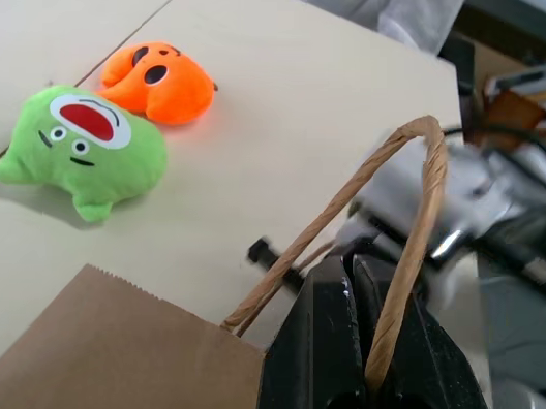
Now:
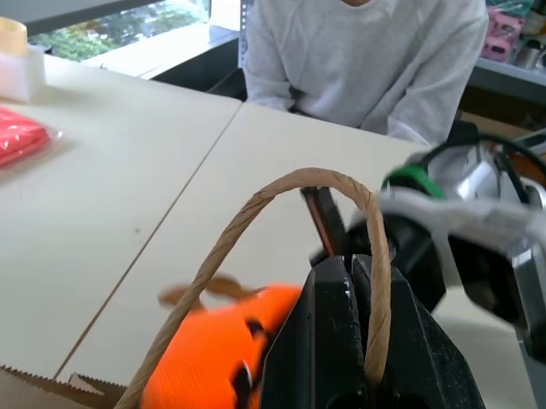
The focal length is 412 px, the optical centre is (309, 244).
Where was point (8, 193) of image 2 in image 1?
out of view
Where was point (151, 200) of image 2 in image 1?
[74, 51]
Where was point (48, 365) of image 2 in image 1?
out of view
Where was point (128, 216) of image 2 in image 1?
[41, 63]
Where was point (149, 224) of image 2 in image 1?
[67, 77]
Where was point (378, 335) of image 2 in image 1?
on the gripper
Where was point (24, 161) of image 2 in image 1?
out of view
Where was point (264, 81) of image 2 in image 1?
out of view
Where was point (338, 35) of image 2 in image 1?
out of view
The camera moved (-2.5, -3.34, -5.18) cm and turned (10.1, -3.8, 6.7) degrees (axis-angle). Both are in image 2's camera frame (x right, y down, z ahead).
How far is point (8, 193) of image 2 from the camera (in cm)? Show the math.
Same point in image 1: out of view, so can't triangulate
Depth: about 40.9 cm
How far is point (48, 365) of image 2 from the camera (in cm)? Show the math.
Same point in image 1: out of view, so can't triangulate
Depth: about 29.1 cm
